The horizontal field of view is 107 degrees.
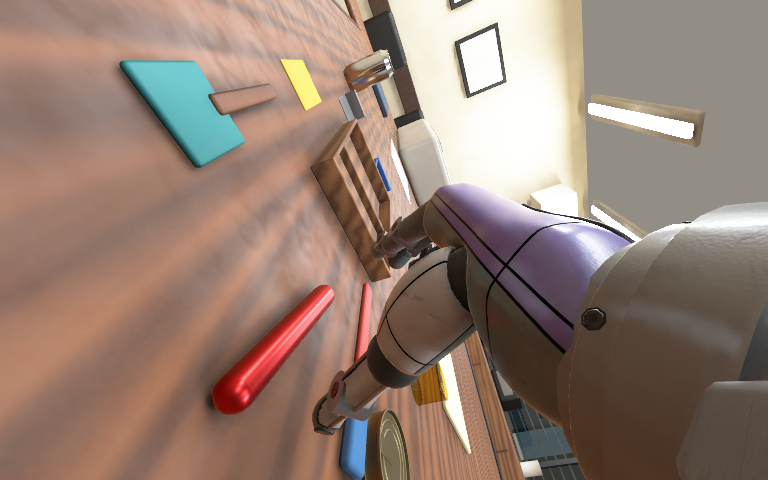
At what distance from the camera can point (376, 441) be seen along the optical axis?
23.6 cm

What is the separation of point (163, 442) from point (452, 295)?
0.118 meters

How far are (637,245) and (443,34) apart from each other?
397.0cm

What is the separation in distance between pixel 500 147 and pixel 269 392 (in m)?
4.255

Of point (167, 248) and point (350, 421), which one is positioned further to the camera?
point (350, 421)

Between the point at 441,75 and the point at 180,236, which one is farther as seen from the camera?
the point at 441,75

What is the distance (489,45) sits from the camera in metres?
3.240

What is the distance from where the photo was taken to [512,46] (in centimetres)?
327.6

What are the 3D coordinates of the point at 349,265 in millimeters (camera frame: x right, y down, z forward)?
(-41, 31, 346)

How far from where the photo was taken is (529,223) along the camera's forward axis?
2.89 inches

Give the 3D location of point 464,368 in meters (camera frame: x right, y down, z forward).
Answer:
(0.391, 0.624, 1.402)

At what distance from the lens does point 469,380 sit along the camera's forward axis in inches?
57.48

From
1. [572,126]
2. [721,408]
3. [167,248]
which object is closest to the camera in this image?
[721,408]

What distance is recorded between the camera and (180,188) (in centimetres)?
14.8

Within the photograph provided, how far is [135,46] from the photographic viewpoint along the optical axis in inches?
5.87

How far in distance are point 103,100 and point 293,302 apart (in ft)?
0.485

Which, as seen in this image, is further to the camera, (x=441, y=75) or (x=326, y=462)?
(x=441, y=75)

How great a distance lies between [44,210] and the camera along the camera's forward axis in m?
0.094

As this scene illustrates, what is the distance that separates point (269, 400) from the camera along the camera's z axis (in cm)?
16.0

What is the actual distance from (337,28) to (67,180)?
40.01 inches

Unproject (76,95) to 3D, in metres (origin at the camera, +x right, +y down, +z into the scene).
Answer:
(-0.122, -0.057, 0.115)

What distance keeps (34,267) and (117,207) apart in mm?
35

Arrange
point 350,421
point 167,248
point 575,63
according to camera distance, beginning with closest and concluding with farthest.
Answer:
point 167,248
point 350,421
point 575,63
